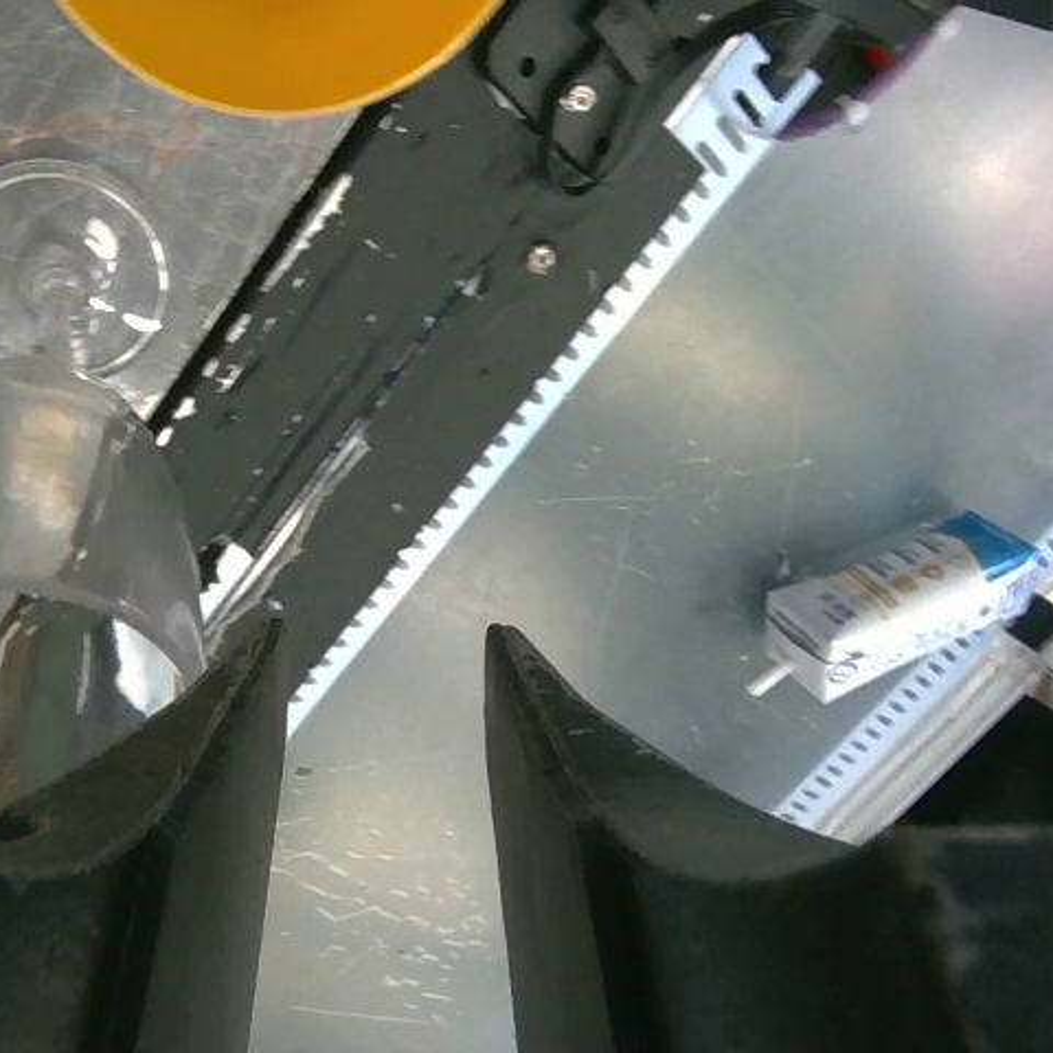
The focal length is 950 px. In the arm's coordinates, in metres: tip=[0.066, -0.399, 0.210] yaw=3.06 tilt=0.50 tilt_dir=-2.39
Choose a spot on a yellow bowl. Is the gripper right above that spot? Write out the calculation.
Yellow bowl: at (336, 71)
Where the gripper would land: (182, 307)
Error right in the picture ≈ 0.007 m
Error up in the picture ≈ 0.080 m
Picture right, in the arm's axes = (cos(yaw), sin(yaw)) = (cos(3.06), sin(3.06)) = (-0.997, 0.082)
Picture up, in the arm's axes = (-sin(yaw), cos(yaw)) = (-0.082, -0.997)
Move = error right × picture right + error up × picture up = 0.007 × (-0.997, 0.082) + 0.080 × (-0.082, -0.997) = (-0.014, -0.079) m
New position = tip + move = (0.066, -0.399) + (-0.014, -0.079) = (0.052, -0.478) m
Distance to move = √((-0.014)² + (-0.079)²) = 0.080 m
Lined up (within 0.02 m)? 0.080 ≥ 0.02, so no
